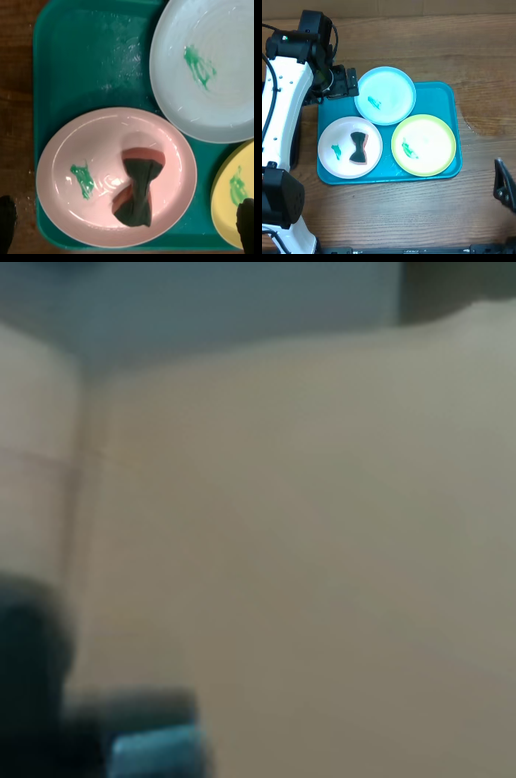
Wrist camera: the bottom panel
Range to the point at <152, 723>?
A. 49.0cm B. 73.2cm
A
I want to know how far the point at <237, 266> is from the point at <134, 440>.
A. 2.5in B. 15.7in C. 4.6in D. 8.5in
D
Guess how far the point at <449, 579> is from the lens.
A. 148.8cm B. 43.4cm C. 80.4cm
C
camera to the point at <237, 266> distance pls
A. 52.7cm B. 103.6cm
B
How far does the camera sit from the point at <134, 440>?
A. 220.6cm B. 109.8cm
B
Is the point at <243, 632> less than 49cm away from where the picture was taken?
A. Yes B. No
B
